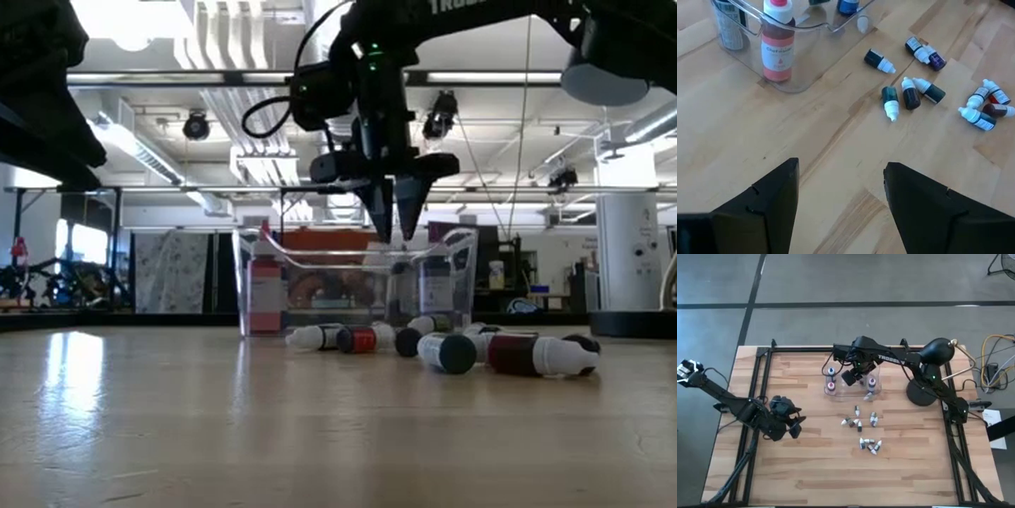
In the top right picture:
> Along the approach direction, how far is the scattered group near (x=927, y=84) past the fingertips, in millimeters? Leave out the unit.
220
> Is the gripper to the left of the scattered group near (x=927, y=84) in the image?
yep
